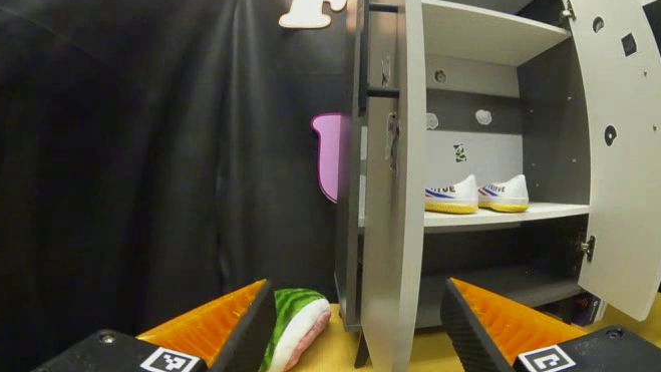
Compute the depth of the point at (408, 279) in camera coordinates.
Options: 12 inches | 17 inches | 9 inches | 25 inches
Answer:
9 inches
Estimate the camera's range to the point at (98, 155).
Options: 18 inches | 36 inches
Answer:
18 inches
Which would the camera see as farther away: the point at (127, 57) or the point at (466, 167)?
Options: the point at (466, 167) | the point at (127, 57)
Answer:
the point at (466, 167)
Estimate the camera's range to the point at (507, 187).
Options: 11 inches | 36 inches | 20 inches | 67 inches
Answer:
20 inches
